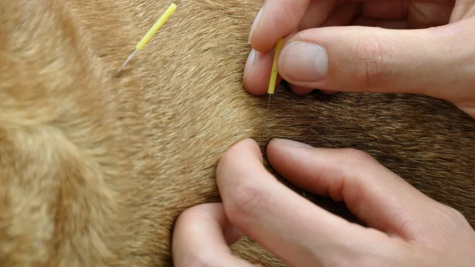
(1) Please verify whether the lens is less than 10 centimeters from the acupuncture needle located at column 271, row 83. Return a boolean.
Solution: false
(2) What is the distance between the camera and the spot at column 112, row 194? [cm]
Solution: 22.3
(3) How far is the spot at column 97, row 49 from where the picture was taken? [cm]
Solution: 23.5
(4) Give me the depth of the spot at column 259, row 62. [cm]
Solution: 25.1
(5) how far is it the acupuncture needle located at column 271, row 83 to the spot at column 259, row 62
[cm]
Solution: 0.9
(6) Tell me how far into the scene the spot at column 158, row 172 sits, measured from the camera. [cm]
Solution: 23.1
